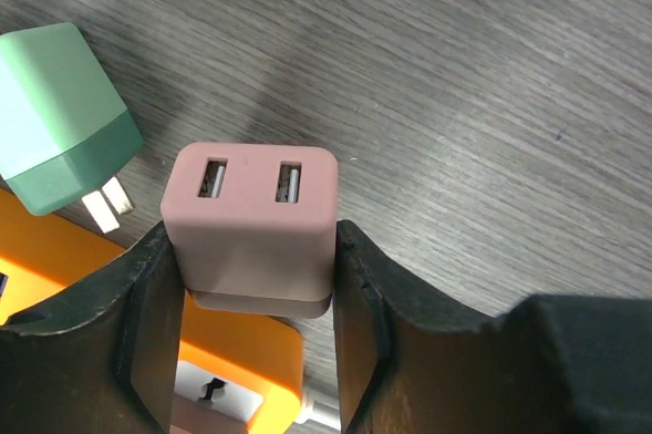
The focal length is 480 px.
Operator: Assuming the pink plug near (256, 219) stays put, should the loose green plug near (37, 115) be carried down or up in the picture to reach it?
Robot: down
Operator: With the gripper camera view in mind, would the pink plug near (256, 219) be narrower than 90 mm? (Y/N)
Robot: Y
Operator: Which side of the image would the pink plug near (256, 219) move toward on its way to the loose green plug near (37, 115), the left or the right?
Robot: left
